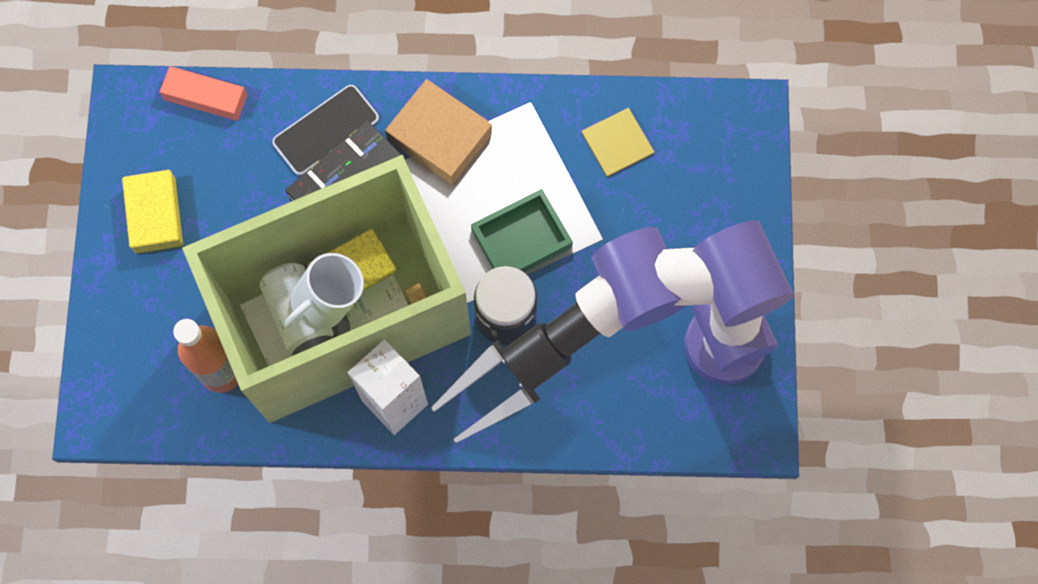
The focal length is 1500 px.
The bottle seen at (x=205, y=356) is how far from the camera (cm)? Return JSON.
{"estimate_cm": 190}
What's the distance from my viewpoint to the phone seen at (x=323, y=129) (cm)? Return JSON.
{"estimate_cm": 215}
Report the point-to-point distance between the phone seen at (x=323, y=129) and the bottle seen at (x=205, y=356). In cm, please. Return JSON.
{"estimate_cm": 42}
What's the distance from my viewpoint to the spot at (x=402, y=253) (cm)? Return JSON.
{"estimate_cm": 210}
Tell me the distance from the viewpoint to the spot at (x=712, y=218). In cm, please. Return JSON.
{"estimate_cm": 212}
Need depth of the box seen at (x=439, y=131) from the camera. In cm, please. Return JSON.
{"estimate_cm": 211}
